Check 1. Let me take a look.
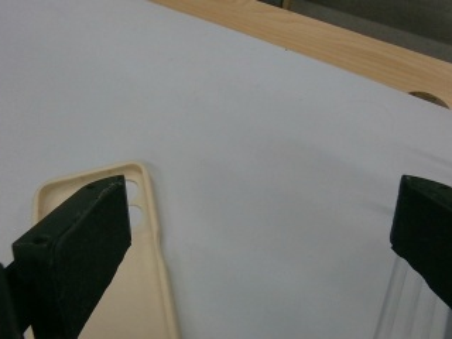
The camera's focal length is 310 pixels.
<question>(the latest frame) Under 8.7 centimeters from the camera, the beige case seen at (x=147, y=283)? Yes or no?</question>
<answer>no</answer>
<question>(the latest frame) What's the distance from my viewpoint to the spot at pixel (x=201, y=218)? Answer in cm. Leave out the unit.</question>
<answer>21.6</answer>
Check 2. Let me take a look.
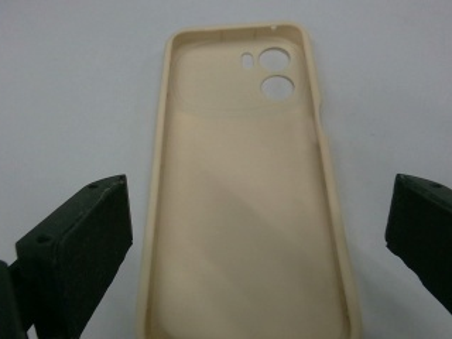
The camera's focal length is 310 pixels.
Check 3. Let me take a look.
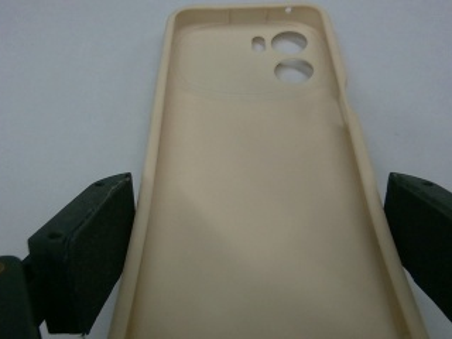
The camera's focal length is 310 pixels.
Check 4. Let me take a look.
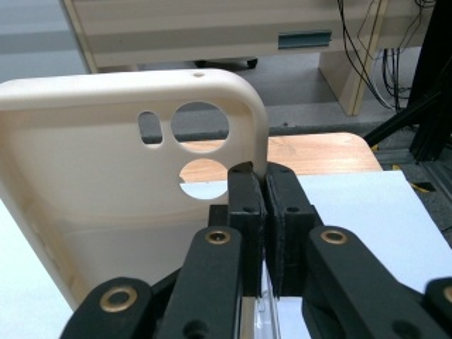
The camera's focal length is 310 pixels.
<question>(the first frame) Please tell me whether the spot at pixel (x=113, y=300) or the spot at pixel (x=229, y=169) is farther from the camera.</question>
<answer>spot at pixel (x=229, y=169)</answer>
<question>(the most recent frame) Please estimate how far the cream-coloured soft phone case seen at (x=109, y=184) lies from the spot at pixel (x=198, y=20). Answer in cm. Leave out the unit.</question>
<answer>122.3</answer>
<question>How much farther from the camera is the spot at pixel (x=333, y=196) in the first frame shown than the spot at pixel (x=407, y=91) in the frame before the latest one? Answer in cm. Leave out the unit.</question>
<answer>7.8</answer>
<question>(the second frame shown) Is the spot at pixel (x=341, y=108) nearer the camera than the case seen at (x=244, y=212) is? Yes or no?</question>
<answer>no</answer>
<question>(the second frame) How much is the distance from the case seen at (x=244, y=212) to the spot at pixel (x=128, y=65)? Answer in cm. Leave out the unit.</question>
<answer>11.4</answer>
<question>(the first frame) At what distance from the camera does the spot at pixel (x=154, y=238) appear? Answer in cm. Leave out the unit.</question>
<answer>20.6</answer>
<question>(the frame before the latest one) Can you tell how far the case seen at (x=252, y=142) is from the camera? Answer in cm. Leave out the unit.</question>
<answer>11.3</answer>
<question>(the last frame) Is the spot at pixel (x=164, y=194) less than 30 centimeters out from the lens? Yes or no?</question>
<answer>yes</answer>
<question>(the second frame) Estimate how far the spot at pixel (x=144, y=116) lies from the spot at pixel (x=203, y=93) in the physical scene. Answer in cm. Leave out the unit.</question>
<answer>3.3</answer>
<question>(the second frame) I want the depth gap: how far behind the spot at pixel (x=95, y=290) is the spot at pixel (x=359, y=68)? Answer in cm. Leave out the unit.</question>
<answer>9.7</answer>
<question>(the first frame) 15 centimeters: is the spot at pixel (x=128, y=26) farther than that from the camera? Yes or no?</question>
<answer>yes</answer>
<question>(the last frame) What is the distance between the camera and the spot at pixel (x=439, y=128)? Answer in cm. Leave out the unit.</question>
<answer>112.2</answer>
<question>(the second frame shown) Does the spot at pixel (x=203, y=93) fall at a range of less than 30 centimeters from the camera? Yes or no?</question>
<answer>yes</answer>
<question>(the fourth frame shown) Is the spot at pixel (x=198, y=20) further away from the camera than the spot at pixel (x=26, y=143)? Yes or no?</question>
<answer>yes</answer>
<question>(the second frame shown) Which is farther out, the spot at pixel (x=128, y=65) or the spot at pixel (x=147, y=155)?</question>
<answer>spot at pixel (x=128, y=65)</answer>
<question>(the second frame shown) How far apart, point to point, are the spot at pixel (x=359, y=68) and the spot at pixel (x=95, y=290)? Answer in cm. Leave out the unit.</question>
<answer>16.6</answer>
